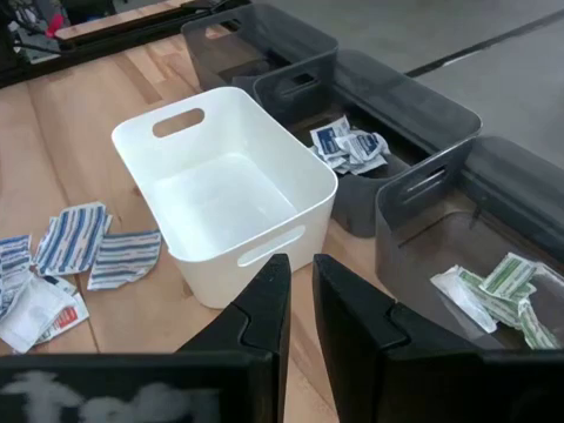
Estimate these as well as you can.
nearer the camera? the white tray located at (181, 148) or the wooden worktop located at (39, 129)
The closer one is the white tray.
